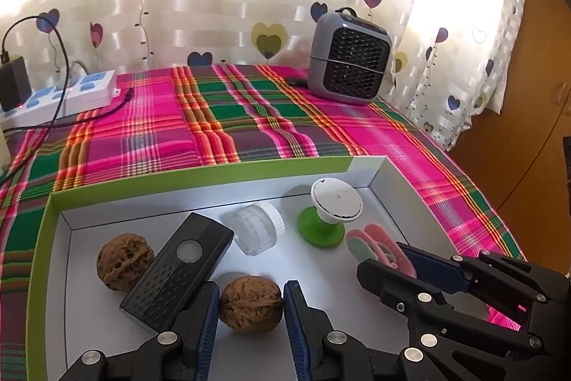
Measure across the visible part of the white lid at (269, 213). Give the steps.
Real size ≈ 2.2 cm
Edges: (261, 201), (283, 235)
Size in pixels = √((283 − 261)² + (235 − 201)²) = 40 px
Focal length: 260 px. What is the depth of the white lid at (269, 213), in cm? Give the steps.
Depth = focal length × real size / size in pixels = 260 × 2.2 / 40 = 14.3 cm
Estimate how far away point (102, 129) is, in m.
0.217
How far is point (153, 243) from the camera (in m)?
0.146
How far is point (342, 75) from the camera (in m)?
0.288
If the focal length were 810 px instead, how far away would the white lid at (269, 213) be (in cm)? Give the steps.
Depth = focal length × real size / size in pixels = 810 × 2.2 / 40 = 44.6 cm
